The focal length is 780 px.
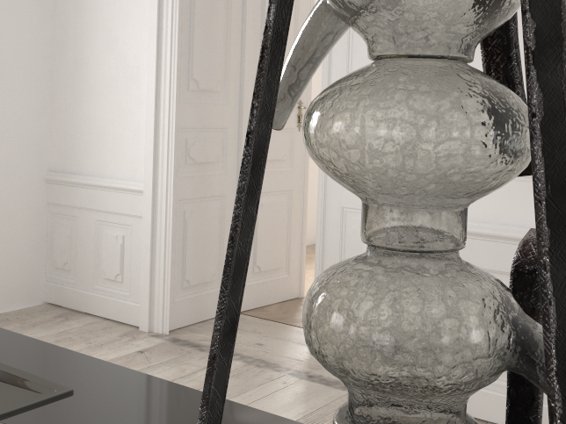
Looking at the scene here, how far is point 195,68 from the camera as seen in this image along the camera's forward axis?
430cm

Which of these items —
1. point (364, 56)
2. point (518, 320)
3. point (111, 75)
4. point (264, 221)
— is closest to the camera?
point (518, 320)

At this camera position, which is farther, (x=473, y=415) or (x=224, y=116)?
(x=224, y=116)

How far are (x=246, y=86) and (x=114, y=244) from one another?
120cm

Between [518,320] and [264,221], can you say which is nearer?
[518,320]

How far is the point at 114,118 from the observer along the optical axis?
4458 mm

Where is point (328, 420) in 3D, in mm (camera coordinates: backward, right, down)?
(-3237, 184, 836)

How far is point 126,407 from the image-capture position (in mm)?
962

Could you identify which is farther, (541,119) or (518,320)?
(518,320)

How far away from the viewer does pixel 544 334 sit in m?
0.29

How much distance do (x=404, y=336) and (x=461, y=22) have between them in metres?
0.13

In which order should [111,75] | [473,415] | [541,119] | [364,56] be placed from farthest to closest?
1. [111,75]
2. [364,56]
3. [473,415]
4. [541,119]

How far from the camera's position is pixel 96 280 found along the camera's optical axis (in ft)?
15.3

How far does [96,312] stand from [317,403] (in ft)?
5.76

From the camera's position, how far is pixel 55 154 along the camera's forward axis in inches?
189

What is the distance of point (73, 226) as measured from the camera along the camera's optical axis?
4.74 meters

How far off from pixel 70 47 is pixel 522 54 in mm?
2783

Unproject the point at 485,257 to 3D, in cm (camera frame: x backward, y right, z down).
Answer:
(-318, 83, 18)

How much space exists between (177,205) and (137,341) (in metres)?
0.75

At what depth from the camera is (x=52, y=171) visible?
4.83 metres

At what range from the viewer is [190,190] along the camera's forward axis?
439 cm

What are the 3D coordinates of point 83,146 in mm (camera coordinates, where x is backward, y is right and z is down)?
(-4639, -1189, -394)

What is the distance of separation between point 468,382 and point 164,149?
13.1 feet
